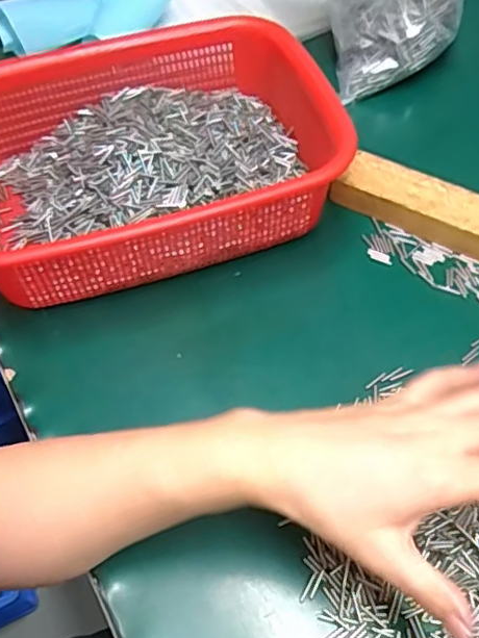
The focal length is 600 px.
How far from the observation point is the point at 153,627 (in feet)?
1.035

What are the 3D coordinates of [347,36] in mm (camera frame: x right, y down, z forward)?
(97, -247, 580)

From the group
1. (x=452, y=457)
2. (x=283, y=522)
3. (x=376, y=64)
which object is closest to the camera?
(x=452, y=457)

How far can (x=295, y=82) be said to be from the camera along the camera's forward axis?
1.729 ft

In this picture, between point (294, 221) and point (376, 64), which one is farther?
point (376, 64)

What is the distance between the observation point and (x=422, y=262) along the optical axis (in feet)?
1.507

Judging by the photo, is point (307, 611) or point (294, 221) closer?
point (307, 611)

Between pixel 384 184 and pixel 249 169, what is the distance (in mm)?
104

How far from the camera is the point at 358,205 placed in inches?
19.21

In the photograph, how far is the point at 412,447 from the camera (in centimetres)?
26.7

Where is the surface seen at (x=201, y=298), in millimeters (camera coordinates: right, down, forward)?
(-27, -13, 446)

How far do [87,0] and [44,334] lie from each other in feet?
1.270

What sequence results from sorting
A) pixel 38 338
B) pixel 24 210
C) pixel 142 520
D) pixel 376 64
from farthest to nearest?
pixel 376 64 > pixel 24 210 > pixel 38 338 > pixel 142 520

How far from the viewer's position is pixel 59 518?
29.5 centimetres

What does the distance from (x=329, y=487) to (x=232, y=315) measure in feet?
0.637

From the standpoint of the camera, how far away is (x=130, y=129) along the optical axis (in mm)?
493

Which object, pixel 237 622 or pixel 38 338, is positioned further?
pixel 38 338

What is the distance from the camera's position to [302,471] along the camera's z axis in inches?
10.56

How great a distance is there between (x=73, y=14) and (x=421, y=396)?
546 mm

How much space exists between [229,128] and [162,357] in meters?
0.200

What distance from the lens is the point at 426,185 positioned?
476mm

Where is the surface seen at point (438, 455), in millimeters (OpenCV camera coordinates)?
(90, 62, 264)

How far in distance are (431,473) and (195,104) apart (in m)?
0.376
